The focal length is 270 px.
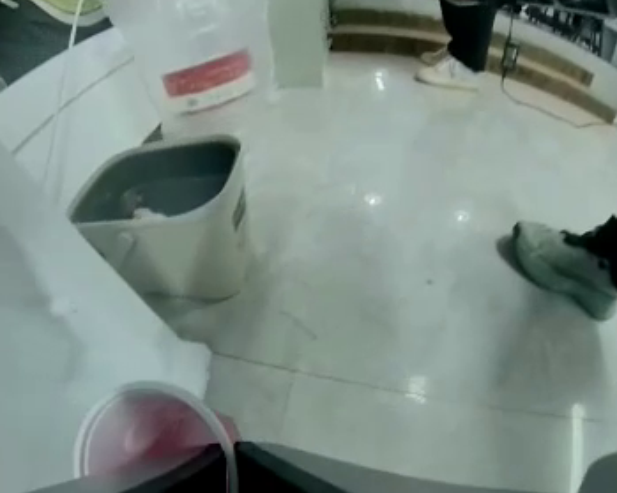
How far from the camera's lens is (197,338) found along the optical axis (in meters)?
0.404

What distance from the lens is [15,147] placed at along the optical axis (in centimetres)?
27.9

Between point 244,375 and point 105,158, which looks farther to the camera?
point 105,158

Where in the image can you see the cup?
(147, 432)

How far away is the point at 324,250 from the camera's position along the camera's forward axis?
527mm

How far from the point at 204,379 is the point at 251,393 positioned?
0.077 m

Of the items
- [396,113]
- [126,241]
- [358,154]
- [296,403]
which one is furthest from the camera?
[396,113]

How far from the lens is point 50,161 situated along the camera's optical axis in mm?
349

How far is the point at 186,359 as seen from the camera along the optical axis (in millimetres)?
315

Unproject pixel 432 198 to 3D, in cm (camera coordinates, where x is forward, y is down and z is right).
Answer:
(62.8, -11.2, 27.7)

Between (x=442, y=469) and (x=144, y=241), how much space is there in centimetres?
51.7

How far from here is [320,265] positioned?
0.505 meters

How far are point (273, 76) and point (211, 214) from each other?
0.902 meters

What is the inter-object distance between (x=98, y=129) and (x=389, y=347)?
701mm

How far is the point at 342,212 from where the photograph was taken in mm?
590

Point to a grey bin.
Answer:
[165, 216]

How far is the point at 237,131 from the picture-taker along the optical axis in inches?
25.33

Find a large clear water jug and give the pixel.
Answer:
(195, 32)

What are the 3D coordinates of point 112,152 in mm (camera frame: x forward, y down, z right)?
(500, -239, -414)

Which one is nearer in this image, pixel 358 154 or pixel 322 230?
pixel 322 230
